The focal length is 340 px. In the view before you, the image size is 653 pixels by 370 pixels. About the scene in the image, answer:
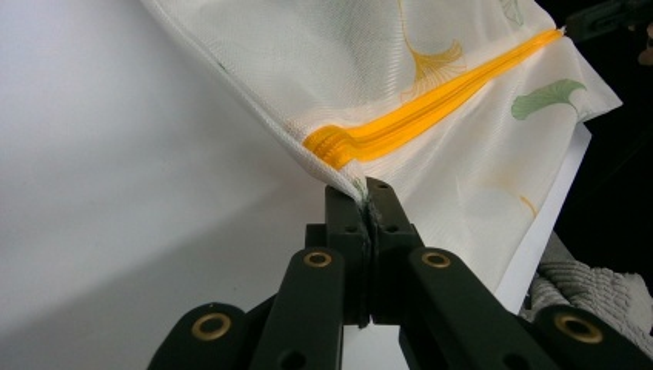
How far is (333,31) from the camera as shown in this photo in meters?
0.194

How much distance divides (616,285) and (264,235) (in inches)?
11.30

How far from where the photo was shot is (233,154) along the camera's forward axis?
0.452 ft

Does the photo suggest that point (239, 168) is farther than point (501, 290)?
No

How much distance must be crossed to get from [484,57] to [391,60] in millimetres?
102

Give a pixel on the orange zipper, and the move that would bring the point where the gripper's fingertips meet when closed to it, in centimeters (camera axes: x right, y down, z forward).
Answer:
(430, 108), offset (5.4, -5.5, 9.2)

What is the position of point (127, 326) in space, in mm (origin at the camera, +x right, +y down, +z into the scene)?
(-57, 40, 95)

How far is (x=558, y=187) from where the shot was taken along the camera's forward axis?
0.277 metres

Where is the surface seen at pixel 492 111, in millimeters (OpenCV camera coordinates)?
(120, -53, 242)

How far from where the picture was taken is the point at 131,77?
12.9cm

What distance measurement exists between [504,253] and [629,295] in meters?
0.154

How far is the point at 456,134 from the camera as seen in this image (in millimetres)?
213

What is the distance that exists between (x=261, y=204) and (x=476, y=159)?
0.485 feet

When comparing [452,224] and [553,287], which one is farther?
[553,287]

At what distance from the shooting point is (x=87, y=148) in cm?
11.0

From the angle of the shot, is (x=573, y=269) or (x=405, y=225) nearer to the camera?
(x=405, y=225)

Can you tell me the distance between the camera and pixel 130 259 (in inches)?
4.06

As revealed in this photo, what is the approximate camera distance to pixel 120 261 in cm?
10.2
